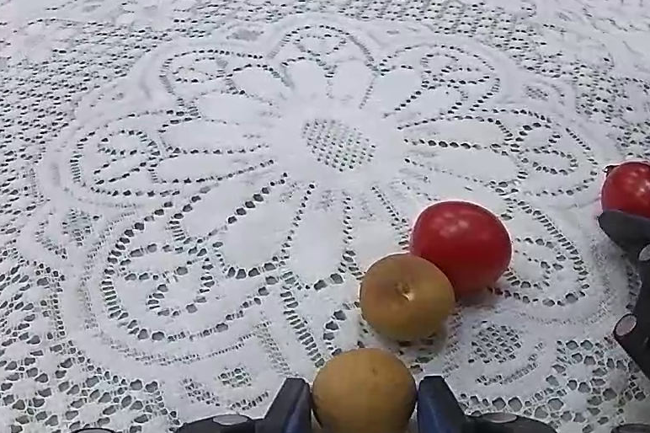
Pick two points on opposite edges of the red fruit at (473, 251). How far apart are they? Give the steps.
Real size ≈ 3.2 cm
Endpoints: (427, 208), (499, 276)
Size in pixels = √((499 - 427)² + (276 - 208)²) = 99 px
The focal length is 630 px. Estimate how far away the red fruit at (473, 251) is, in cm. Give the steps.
Distance = focal length · real size / size in pixels = 630 · 3.2 / 99 = 20.4 cm
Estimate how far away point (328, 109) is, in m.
0.281
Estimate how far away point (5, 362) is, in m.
0.172
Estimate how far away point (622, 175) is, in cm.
22.6
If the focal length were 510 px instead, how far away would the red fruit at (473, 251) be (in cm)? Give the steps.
Distance = focal length · real size / size in pixels = 510 · 3.2 / 99 = 16.5 cm
